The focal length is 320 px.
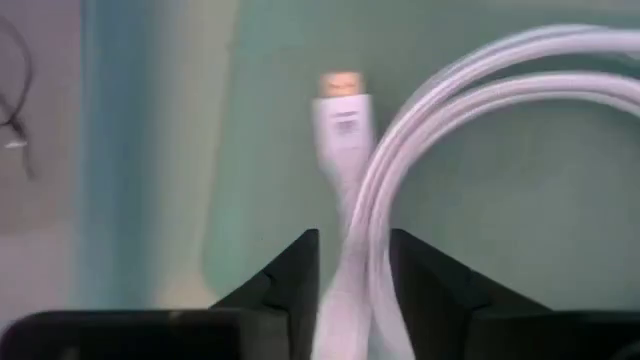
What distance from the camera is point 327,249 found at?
153mm

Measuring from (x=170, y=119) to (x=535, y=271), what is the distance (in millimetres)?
188

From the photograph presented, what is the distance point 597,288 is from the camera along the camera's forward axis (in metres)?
0.117

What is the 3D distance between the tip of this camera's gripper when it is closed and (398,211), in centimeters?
3.8

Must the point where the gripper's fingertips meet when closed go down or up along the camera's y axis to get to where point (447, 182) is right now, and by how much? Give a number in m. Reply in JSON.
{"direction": "up", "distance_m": 0.020}

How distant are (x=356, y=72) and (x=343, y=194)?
55mm

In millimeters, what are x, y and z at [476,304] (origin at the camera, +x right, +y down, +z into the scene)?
(29, 23, 60)

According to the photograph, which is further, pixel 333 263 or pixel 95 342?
pixel 333 263

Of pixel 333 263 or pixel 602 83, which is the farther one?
pixel 333 263

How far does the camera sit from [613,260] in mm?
117

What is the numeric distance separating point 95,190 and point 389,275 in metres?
0.161

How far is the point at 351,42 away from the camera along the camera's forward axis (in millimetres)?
141

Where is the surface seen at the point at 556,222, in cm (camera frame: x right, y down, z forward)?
(8.6, 1.4, 11.8)

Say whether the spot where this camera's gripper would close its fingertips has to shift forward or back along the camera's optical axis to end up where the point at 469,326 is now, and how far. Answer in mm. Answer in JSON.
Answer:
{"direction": "back", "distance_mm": 51}

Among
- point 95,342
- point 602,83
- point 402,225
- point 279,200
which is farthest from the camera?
point 279,200

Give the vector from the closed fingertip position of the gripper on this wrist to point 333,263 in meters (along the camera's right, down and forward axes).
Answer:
(-0.005, 0.019, 0.043)

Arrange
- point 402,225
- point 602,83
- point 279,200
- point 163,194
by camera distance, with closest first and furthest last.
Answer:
point 602,83 < point 402,225 < point 279,200 < point 163,194

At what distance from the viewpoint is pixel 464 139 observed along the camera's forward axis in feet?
0.406

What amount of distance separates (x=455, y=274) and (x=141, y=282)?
18.1cm

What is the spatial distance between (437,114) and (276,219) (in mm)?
95

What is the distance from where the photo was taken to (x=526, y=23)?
0.379ft

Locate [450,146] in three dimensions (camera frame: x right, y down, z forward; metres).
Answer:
(0.050, -0.015, 0.126)

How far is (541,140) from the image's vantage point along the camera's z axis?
116mm

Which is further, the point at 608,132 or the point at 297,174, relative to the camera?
the point at 297,174

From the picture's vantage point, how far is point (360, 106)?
118mm

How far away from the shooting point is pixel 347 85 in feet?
0.412
